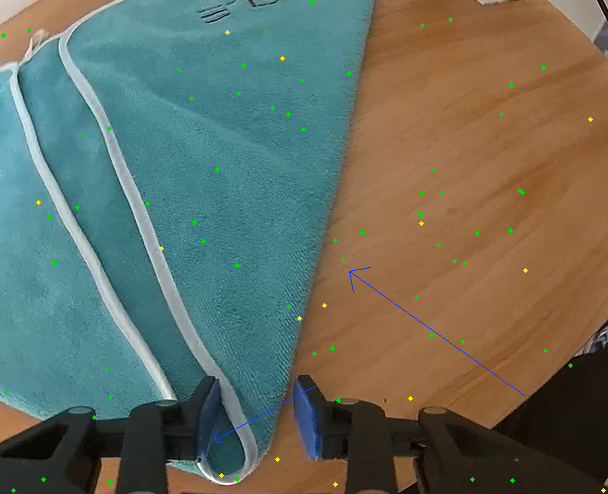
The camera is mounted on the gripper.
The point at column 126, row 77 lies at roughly 21.1 centimeters from the camera.
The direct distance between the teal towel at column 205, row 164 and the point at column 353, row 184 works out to 7.4 centimeters.
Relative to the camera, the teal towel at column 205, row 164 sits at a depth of 19.0 centimeters.
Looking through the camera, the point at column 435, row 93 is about 22.1 centimeters away.
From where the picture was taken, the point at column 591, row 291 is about 18.1 centimeters away.
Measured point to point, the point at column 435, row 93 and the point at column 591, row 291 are 14.7 centimeters apart.
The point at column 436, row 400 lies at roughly 16.0 centimeters from the camera.
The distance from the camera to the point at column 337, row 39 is 23.1 centimeters.
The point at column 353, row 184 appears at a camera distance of 19.5 centimeters.
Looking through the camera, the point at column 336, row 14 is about 24.0 centimeters away.
